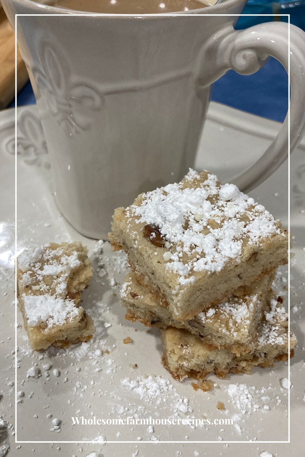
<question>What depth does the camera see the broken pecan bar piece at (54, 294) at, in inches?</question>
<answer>8.5 inches.</answer>
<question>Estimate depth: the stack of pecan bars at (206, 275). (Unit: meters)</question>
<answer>0.191 meters.</answer>
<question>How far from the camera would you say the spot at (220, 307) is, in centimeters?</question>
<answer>20.4 centimeters.</answer>
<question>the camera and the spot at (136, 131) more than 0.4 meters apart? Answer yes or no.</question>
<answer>No.</answer>
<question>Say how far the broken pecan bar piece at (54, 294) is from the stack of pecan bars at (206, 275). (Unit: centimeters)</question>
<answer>6.1 centimeters.</answer>
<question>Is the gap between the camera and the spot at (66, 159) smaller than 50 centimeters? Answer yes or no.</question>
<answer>Yes.</answer>
